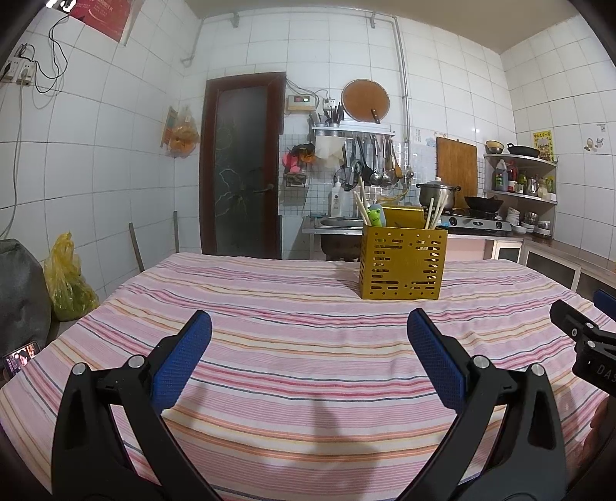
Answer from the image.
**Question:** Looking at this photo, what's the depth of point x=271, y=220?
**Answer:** 1753 millimeters from the camera.

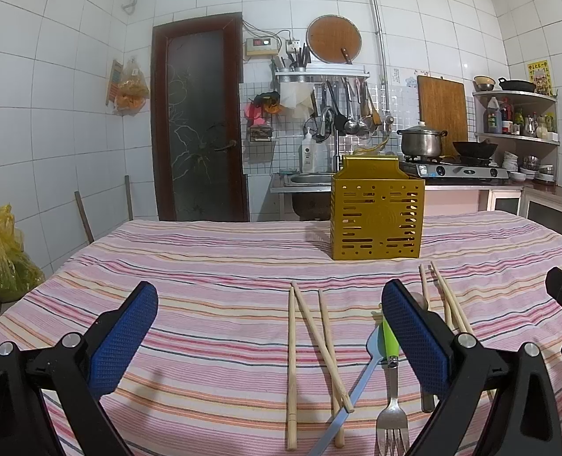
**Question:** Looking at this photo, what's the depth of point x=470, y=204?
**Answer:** 1260 millimeters from the camera.

